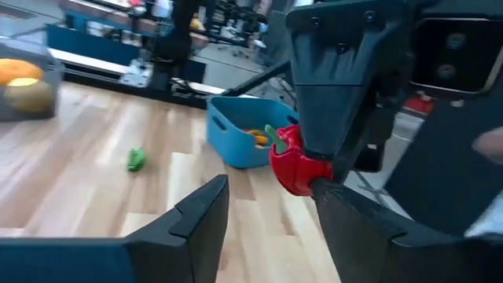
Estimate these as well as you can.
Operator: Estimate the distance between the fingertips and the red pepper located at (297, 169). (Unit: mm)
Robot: 13 mm.
